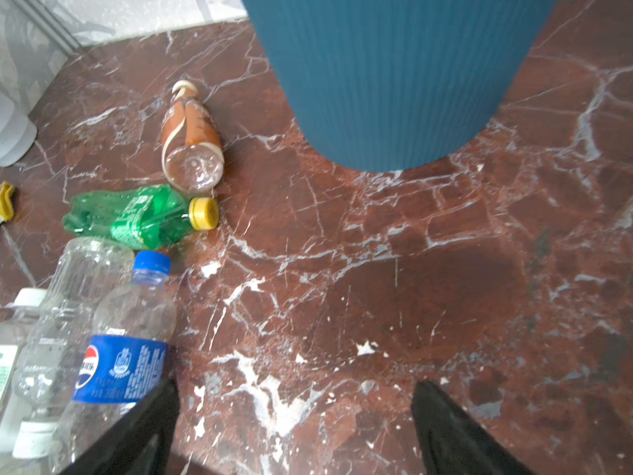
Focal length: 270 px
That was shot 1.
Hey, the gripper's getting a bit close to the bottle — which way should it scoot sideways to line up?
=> Left.
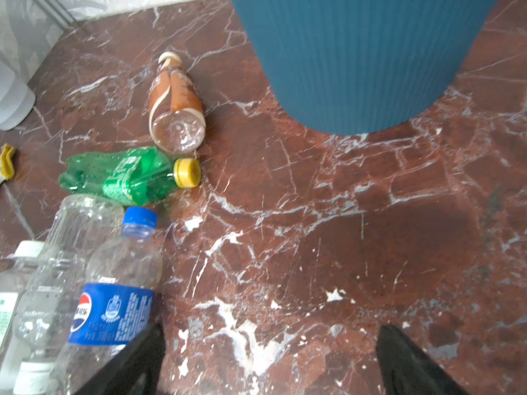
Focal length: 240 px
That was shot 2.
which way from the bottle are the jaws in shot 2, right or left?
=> Right.
